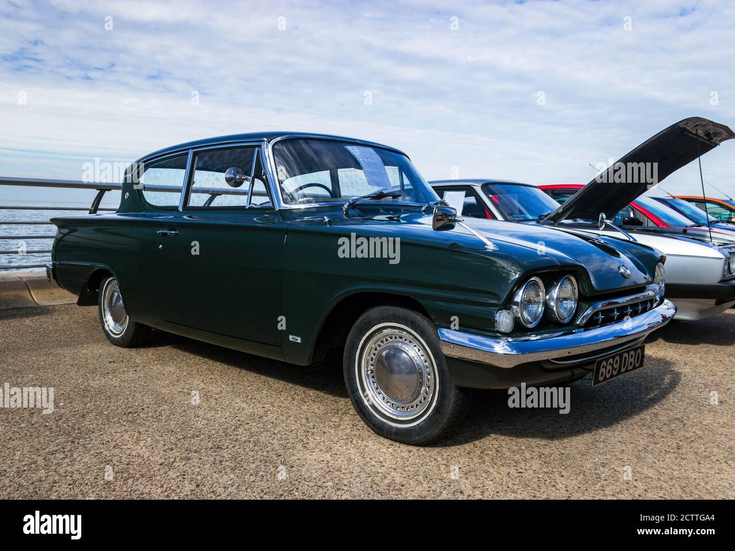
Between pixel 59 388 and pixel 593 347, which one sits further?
pixel 59 388

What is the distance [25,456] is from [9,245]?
18.6ft

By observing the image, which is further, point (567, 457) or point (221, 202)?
point (221, 202)

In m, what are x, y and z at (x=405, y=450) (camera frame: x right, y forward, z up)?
(0.19, 2.99, -0.89)

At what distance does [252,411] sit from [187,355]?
149 centimetres

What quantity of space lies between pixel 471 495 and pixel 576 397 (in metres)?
1.64

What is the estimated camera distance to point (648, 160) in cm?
496

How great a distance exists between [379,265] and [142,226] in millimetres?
2380

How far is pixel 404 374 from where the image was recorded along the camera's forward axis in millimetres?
2998

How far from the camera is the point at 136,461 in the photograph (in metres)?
2.85

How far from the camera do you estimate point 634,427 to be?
335cm

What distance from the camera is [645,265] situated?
3990 millimetres

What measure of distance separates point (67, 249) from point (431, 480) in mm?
4264

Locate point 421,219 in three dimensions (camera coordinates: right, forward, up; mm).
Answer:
(319, 3454, 327)

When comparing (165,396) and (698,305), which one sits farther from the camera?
(698,305)

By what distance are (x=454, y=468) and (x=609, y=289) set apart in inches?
48.5

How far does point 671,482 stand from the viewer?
105 inches

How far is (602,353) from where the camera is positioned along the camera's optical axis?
2997 millimetres

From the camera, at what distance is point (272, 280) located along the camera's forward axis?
3476 millimetres

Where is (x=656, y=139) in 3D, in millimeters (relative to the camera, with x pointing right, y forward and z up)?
(2323, 4713, 1095)
